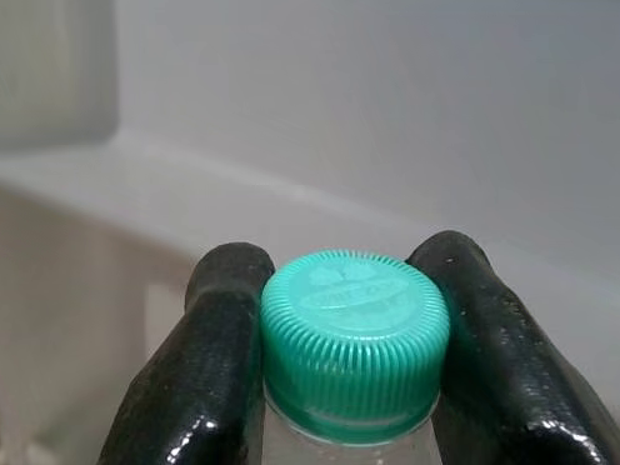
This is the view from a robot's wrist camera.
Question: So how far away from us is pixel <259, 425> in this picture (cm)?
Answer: It's roughly 6.9 centimeters from the lens.

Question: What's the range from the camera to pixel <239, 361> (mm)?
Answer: Somewhere near 64 millimeters.

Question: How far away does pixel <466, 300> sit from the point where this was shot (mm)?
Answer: Pixel <466, 300> sits about 73 millimeters away.

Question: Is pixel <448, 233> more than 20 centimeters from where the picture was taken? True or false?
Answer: False

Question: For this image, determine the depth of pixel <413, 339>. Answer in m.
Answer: About 0.070 meters.

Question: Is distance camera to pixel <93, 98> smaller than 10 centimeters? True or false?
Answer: False

